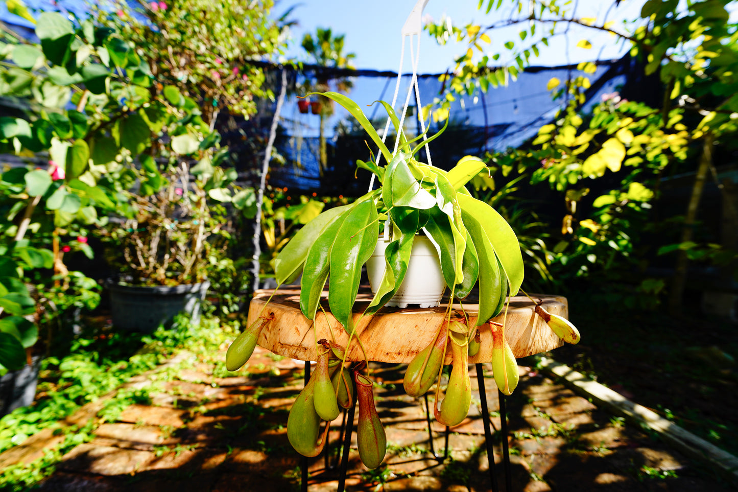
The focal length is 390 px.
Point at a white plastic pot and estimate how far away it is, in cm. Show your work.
Location: (415, 276)
Edge pixels: (370, 258), (443, 288)
Size in pixels = sqrt((443 - 370)^2 + (288 - 258)^2) = 79 px
Physical size ≈ 13.3 cm
Depth = focal length * physical size / size in pixels = 390 * 13.3 / 79 = 65.7 cm
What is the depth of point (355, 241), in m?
0.543
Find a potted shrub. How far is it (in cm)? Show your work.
Location: (356, 243)
Edge pixels: (315, 453), (436, 134)
Size in pixels = sqrt((436 - 315)^2 + (453 - 134)^2) = 341 px
Physical size ≈ 48.1 cm
Depth = focal length * physical size / size in pixels = 390 * 48.1 / 341 = 55.0 cm
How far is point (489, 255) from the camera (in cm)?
55.3
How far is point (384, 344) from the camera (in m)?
0.586
